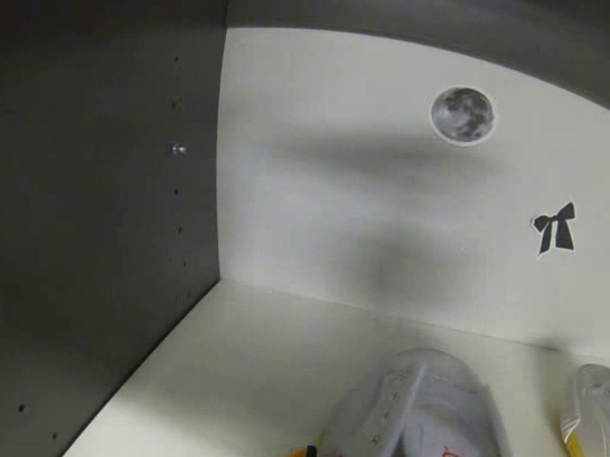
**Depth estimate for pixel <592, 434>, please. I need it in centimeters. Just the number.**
12.2

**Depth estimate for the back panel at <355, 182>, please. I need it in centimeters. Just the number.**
23.6

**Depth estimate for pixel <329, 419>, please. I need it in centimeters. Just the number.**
16.8

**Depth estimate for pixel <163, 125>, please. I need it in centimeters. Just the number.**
17.7

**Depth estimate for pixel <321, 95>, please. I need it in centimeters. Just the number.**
20.8

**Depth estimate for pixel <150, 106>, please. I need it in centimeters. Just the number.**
15.9

